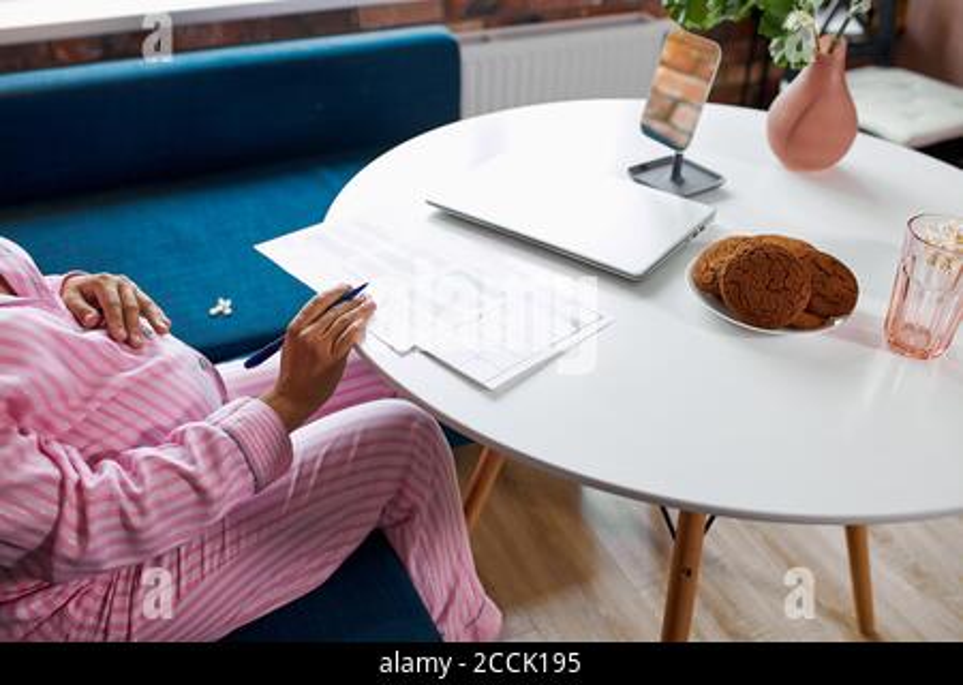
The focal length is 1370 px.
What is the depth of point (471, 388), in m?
1.317
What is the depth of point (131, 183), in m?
2.205
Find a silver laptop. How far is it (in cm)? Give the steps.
Pixel: (574, 212)
Edges: (433, 191), (694, 236)
Apparent size = √((694 - 433)² + (236 - 191)²) = 265 px
Physical size ≈ 29.8 cm
Distance from the camera = focal length × physical size / apparent size = 1370 × 29.8 / 265 = 154.1 cm
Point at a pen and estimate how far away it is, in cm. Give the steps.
Pixel: (281, 341)
Edges: (245, 367), (367, 283)
Apparent size = √((367 - 245)² + (367 - 283)²) = 148 px
Physical size ≈ 15.3 cm
Distance from the camera = focal length × physical size / apparent size = 1370 × 15.3 / 148 = 141.6 cm
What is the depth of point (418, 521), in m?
1.433
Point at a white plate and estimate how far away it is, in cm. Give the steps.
Pixel: (747, 326)
Edges: (690, 290), (839, 324)
Apparent size = √((839 - 690)² + (324 - 290)²) = 153 px
Physical size ≈ 15.8 cm
Distance from the camera = focal length × physical size / apparent size = 1370 × 15.8 / 153 = 141.5 cm
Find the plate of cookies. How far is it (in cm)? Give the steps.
Pixel: (773, 283)
Edges: (690, 270), (857, 298)
Apparent size = √((857 - 690)² + (298 - 270)²) = 169 px
Physical size ≈ 17.1 cm
Distance from the camera = focal length × physical size / apparent size = 1370 × 17.1 / 169 = 138.6 cm
